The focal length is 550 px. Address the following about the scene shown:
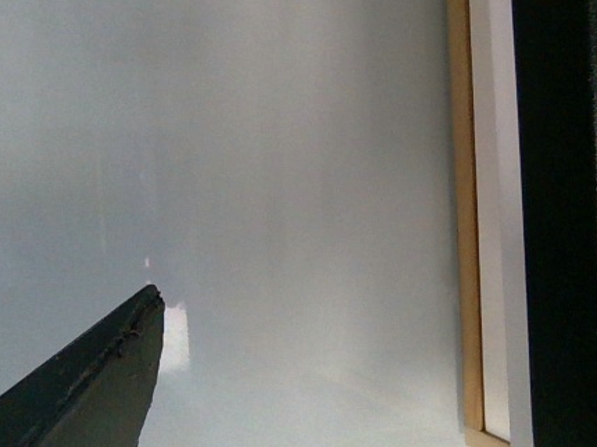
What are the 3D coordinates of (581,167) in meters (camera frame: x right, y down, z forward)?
(0.045, -0.009, 0.083)

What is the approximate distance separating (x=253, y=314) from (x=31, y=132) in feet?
0.343

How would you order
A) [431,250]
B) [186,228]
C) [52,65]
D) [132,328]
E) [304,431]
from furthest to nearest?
[431,250] > [304,431] > [186,228] > [52,65] > [132,328]

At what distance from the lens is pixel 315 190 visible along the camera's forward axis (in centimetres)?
24.1

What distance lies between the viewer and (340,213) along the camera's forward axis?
0.248m

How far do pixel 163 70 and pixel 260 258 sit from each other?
0.082 metres

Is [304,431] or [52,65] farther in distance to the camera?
[304,431]

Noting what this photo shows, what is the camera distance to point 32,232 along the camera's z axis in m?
0.185

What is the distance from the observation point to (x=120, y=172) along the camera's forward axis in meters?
0.197

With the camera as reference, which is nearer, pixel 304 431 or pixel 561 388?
pixel 561 388

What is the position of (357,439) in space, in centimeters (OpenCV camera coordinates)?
(2.7, 9.9, 25.9)

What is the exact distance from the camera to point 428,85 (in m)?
0.272

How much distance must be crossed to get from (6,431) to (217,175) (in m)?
0.152

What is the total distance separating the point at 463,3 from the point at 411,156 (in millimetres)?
76

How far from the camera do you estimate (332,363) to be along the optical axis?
0.249 meters

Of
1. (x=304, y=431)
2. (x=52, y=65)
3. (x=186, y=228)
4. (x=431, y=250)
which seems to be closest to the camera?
(x=52, y=65)

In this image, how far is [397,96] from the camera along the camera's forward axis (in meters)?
0.263

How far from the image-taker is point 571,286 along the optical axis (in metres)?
0.088

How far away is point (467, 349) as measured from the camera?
0.272 m

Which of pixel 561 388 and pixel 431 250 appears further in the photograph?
pixel 431 250

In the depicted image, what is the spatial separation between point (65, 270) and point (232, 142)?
0.075 m

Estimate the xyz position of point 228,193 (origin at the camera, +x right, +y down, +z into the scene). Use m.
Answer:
(-0.027, -0.012, 0.219)

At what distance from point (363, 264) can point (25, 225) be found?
13.8cm
